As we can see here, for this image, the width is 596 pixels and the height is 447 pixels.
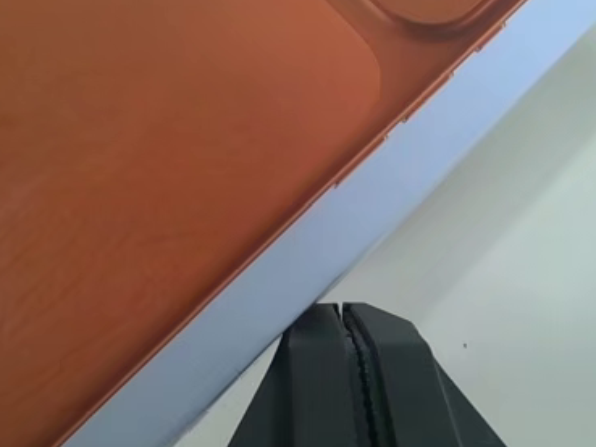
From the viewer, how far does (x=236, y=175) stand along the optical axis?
0.314 feet

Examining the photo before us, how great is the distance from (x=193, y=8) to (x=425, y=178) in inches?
1.73

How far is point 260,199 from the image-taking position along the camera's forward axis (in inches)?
3.76

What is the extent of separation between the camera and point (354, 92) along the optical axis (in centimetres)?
10.1

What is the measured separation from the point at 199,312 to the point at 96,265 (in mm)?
17

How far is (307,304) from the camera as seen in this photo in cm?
8.7

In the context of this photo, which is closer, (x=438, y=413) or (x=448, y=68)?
(x=438, y=413)

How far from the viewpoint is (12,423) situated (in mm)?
84

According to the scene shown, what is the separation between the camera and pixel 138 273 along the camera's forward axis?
0.297ft

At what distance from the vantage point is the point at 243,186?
0.313 ft

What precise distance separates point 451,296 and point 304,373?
6.5 cm

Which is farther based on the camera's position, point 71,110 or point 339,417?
point 71,110

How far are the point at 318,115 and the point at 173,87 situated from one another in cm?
2.2

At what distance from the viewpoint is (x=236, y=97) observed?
0.099 metres

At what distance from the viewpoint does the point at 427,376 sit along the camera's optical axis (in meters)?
0.075

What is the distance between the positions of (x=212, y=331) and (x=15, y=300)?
0.029m

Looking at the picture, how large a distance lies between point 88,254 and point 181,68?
0.031m

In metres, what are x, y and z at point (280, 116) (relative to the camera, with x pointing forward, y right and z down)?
(0.099, -0.003, -0.016)

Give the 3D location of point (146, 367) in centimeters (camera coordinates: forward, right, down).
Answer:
(8.1, -2.0, 1.9)

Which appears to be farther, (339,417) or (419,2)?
(419,2)

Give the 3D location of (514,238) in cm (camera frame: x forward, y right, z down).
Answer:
(13.8, 4.7, 0.3)
